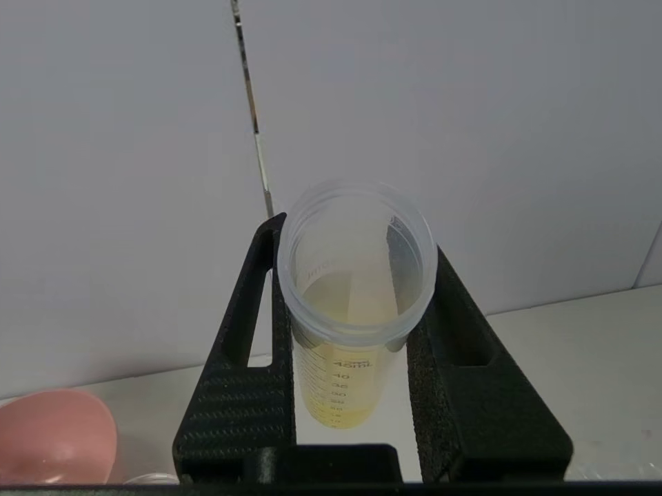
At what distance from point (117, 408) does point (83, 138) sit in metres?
0.277

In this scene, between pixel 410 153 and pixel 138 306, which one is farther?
pixel 138 306

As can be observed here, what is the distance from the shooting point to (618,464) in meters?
0.375

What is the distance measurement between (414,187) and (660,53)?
21.5 centimetres

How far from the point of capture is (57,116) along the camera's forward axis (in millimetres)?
307

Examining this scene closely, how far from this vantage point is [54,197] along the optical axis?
340 mm

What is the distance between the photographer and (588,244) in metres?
0.473

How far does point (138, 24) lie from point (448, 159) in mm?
259

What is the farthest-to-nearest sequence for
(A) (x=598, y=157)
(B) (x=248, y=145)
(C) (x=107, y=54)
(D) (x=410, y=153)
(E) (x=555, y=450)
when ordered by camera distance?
(A) (x=598, y=157) > (D) (x=410, y=153) > (B) (x=248, y=145) > (C) (x=107, y=54) > (E) (x=555, y=450)

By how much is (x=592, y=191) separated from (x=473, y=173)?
12.7 centimetres

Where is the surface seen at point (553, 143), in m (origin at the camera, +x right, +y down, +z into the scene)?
(0.192, -0.091, 0.395)

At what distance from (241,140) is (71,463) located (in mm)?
315

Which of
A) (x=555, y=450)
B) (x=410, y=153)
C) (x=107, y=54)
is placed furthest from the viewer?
(x=410, y=153)

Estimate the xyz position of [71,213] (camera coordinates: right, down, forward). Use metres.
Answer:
(-0.213, -0.029, 0.351)

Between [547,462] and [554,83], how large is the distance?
14.55 inches

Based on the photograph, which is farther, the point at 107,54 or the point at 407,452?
the point at 407,452

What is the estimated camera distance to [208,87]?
1.036ft

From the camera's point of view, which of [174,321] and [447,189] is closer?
[447,189]

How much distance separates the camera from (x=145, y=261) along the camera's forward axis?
390mm

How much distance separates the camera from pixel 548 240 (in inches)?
18.10

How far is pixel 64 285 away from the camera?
388 mm

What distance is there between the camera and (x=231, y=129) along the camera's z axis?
33.6 centimetres

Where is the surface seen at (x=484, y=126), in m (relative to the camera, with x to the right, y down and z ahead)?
(0.126, -0.101, 0.373)
